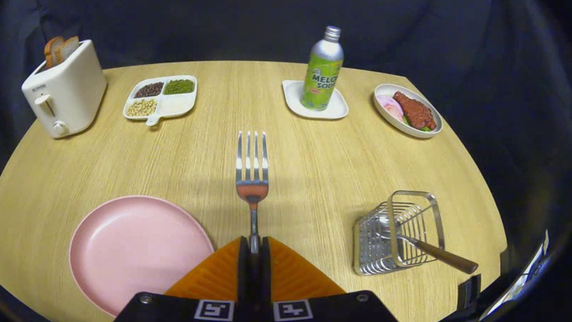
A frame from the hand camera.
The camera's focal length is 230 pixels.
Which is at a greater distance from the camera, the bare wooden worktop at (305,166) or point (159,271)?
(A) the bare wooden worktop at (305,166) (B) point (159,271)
A
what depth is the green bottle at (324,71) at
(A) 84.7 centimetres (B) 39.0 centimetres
B
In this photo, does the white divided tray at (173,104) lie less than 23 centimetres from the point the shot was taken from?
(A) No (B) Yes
A
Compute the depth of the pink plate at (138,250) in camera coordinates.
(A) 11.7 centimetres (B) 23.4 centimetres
B
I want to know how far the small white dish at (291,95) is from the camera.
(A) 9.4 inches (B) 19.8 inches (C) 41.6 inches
B
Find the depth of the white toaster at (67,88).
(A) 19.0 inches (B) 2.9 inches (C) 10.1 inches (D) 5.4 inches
C
